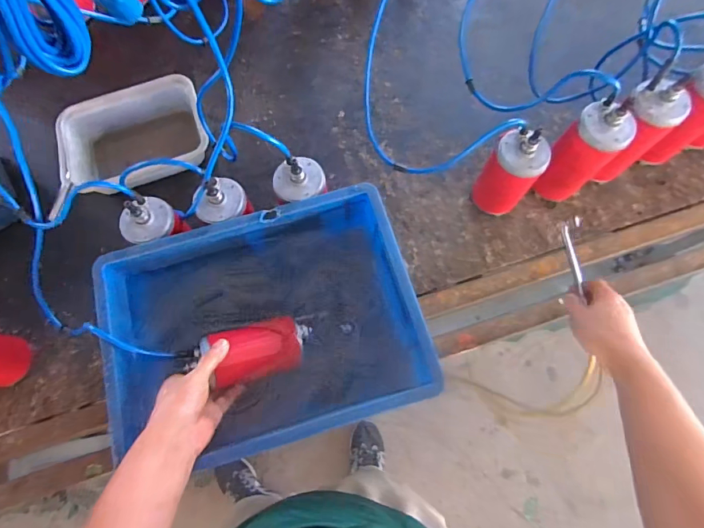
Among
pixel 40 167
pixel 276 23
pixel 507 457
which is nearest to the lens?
pixel 40 167

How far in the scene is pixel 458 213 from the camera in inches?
28.07

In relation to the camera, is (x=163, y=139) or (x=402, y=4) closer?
(x=163, y=139)

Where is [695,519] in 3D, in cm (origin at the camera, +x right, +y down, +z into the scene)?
(28.7, 21.4, 35.4)

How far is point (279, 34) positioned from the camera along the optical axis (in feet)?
2.73

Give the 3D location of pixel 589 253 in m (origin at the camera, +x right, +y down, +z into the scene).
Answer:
(0.398, -0.018, 0.703)

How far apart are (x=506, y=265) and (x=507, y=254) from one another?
0.02m

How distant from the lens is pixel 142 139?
0.74 m

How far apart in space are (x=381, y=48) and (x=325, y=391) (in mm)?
662

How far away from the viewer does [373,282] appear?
1.934ft

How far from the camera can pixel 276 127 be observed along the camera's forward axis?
771 mm

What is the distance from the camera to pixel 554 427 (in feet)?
4.28

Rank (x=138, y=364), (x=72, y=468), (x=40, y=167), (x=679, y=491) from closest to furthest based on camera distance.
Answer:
(x=679, y=491) < (x=138, y=364) < (x=72, y=468) < (x=40, y=167)

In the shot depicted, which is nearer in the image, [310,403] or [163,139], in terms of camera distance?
[310,403]

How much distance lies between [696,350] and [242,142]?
1.57m

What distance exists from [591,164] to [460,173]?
19.9 cm

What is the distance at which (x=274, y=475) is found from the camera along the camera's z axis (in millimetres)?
1274

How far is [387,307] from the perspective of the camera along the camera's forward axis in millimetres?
575

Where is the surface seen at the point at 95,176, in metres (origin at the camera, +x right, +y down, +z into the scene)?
(-0.462, -0.157, 0.715)

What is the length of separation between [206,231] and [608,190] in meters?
0.67

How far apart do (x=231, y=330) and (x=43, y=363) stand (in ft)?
1.11

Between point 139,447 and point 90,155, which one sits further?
point 90,155

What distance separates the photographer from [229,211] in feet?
1.87
